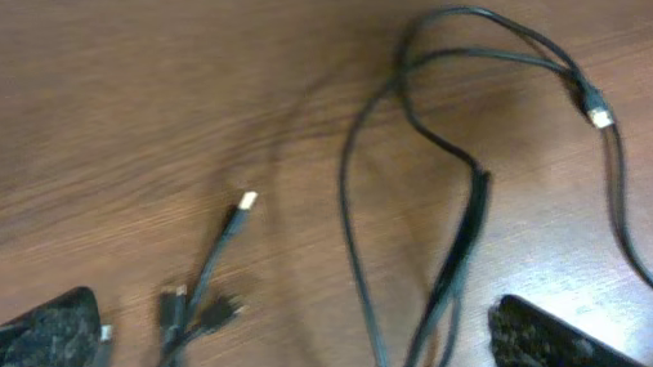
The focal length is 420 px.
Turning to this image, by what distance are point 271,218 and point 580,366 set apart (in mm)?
234

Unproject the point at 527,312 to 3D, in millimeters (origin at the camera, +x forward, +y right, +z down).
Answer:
(88, 41, 26)

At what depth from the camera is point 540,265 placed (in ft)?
1.093

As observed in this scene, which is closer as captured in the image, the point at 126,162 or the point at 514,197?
the point at 126,162

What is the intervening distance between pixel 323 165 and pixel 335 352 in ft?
0.422

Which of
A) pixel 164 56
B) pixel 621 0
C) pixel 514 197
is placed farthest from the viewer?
pixel 621 0

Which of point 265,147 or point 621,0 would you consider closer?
point 265,147

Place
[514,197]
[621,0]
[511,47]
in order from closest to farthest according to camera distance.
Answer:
[514,197] → [511,47] → [621,0]

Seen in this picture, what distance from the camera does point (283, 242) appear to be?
291 millimetres

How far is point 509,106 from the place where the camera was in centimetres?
35.7

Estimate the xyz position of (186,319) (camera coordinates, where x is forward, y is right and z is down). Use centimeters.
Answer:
(26.4, -8.9, 8.7)

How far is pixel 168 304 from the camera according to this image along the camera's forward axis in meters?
0.261

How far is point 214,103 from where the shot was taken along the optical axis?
29.9 centimetres

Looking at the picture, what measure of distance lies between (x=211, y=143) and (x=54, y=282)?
0.132 meters

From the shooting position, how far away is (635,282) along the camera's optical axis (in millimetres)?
350

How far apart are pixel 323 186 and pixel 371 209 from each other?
0.128ft

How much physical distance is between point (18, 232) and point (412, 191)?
0.881 feet

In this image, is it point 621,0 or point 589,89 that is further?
point 621,0

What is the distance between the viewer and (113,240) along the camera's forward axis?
265 millimetres

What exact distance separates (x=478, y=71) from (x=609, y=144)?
13.4 centimetres

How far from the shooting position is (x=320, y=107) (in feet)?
1.040

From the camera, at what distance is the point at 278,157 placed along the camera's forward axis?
30.2 cm

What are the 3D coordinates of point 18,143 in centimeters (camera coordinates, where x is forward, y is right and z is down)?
(26.3, -20.3, -2.6)
